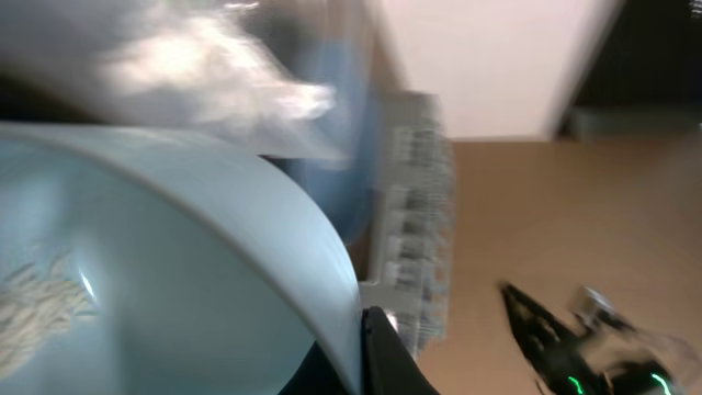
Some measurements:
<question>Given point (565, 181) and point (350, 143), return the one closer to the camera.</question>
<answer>point (350, 143)</answer>
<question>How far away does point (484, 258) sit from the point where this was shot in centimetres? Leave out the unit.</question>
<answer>106.3</answer>
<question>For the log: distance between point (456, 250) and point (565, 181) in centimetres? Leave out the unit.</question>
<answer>37.0</answer>
